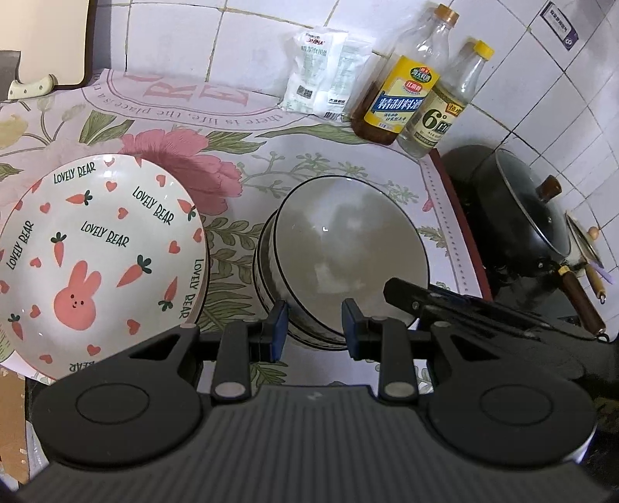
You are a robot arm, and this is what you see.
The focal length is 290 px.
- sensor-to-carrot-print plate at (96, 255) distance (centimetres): 19.3
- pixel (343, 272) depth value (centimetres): 21.3
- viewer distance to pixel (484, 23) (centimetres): 30.3
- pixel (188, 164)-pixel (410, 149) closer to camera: pixel (188, 164)
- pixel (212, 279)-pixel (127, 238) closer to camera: pixel (127, 238)
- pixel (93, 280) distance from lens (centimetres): 18.3
